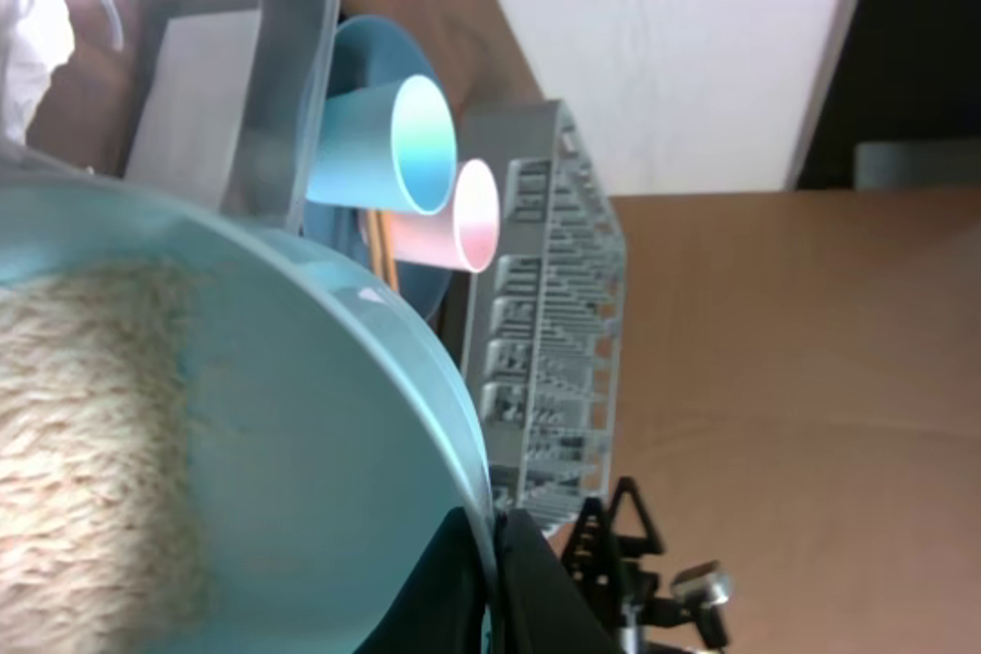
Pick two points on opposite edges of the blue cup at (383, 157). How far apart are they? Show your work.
Physical size ~ 6.6 cm
Endpoints: (379, 207), (391, 84)
Apparent size = sqrt((391 - 379)**2 + (207 - 84)**2) = 124 px
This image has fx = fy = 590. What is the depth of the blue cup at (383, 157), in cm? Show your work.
Depth = focal length * physical size / apparent size = 590 * 6.6 / 124 = 31.4 cm
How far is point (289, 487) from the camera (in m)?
0.139
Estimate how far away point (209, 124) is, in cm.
24.2
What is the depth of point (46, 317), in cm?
11.7
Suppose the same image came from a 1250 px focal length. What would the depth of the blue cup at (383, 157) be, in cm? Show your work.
Depth = focal length * physical size / apparent size = 1250 * 6.6 / 124 = 66.5 cm
